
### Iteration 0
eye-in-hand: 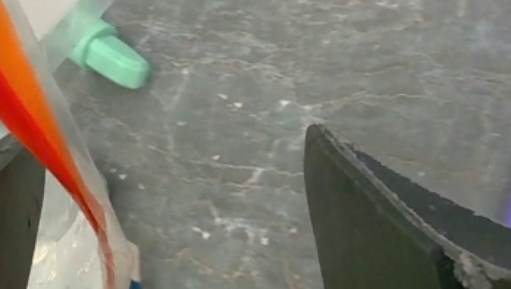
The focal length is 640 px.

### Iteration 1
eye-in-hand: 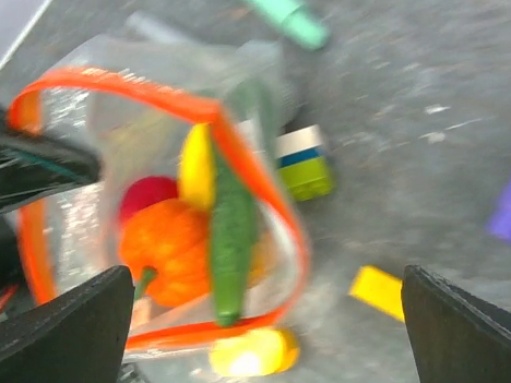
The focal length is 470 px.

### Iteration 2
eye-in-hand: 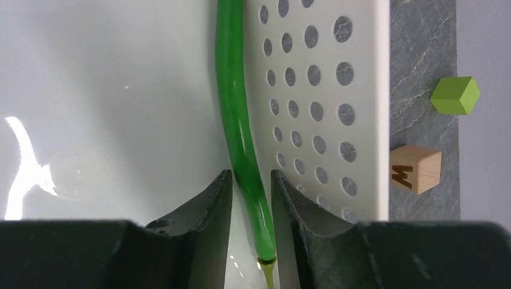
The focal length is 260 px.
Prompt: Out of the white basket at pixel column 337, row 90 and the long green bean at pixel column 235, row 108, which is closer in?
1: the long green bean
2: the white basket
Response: 2

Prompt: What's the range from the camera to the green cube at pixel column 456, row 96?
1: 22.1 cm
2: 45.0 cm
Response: 1

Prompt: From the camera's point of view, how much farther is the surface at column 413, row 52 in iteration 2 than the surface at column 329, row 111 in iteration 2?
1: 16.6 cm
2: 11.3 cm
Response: 2

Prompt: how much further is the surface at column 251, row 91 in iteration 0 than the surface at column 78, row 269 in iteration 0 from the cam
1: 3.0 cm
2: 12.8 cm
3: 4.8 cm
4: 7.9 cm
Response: 3

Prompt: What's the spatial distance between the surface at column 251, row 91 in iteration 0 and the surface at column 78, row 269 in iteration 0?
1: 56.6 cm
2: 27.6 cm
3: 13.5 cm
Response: 3

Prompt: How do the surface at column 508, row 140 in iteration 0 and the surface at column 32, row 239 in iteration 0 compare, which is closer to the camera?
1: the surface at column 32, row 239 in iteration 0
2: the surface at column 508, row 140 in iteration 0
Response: 1

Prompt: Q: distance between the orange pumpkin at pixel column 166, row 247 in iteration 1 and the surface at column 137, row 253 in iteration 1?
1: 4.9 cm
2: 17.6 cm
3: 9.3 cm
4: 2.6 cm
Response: 4

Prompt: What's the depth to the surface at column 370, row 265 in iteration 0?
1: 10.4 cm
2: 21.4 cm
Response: 1

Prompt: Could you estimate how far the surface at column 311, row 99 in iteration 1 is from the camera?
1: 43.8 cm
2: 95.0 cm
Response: 1

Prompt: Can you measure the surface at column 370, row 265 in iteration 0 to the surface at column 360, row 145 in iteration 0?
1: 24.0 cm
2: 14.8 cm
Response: 1

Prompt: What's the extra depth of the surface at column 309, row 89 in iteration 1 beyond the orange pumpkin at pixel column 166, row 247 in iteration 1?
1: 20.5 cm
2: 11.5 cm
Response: 2

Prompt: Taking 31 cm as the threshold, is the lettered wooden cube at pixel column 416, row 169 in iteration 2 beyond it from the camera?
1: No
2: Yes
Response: 1

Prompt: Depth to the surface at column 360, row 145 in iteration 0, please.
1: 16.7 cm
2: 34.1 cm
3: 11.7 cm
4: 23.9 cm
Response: 2

